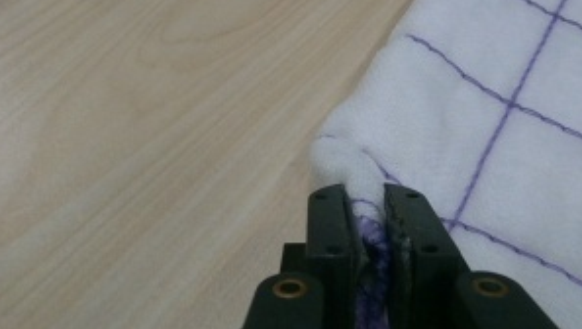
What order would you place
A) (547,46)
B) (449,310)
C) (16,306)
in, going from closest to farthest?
(449,310) → (16,306) → (547,46)

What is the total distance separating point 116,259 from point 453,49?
0.126m

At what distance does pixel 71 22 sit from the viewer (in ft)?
0.543

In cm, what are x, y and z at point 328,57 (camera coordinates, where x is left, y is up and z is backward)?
(-1.3, 3.7, -15.0)

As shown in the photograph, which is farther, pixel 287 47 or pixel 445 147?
pixel 287 47

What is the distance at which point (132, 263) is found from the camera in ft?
0.374

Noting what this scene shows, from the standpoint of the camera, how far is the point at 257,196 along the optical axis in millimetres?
123

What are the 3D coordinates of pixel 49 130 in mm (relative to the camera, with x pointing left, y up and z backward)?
(75, 10, -139)

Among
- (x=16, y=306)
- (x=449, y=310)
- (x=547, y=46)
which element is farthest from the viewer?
(x=547, y=46)

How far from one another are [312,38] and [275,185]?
0.203ft

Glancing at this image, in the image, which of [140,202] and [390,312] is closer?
[390,312]

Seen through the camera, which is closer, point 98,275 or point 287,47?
point 98,275

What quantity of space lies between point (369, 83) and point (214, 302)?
74 mm

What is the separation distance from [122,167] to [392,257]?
8.7 centimetres

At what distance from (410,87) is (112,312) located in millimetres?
100

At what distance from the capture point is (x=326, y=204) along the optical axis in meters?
0.089

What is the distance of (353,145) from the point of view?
10.6cm

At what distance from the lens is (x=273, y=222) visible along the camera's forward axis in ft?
0.387

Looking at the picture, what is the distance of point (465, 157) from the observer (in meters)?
0.112

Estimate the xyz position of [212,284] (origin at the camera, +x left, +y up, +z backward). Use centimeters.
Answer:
(2.0, -3.1, -11.0)

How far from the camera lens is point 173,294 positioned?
10.9 centimetres

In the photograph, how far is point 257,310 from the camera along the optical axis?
0.205 feet

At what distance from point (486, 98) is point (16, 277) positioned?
0.145 m
